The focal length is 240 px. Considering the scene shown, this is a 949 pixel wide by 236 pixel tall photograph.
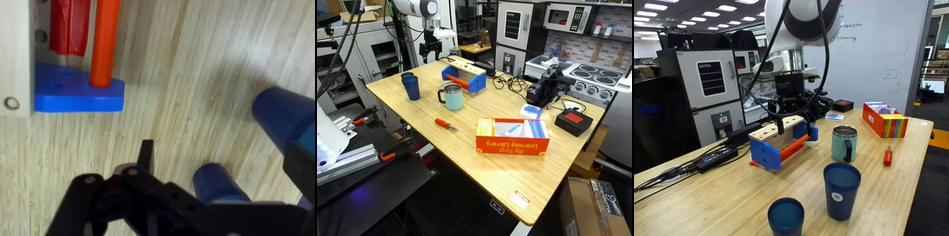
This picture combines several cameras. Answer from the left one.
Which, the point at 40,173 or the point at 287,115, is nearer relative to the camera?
the point at 287,115

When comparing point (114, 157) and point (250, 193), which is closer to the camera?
point (114, 157)

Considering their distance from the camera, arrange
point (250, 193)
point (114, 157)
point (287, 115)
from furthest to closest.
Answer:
point (250, 193), point (114, 157), point (287, 115)

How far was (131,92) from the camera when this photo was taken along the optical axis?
0.33 metres

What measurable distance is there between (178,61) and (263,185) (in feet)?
0.88

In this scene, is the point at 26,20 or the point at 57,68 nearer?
the point at 26,20

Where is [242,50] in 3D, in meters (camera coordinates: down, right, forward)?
(-0.090, 0.111, 0.310)

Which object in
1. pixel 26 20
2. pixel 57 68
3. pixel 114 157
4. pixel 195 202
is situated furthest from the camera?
pixel 114 157

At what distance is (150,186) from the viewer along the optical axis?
10.2cm

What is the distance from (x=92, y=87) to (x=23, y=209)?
0.895ft

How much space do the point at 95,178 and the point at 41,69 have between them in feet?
0.66

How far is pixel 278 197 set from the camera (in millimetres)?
426

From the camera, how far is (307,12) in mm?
294

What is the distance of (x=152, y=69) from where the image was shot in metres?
0.31

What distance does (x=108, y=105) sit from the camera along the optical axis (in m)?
0.23

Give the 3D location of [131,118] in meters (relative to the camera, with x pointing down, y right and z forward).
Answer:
(0.000, -0.036, 0.340)

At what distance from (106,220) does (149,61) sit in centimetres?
22.9

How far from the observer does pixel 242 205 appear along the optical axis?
0.306 ft

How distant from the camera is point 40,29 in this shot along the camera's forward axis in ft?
0.91

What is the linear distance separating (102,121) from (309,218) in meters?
0.29

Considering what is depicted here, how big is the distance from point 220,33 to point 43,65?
0.21 meters

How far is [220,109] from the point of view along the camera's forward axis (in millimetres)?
344

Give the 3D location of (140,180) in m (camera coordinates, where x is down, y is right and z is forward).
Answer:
(0.028, -0.007, 0.109)
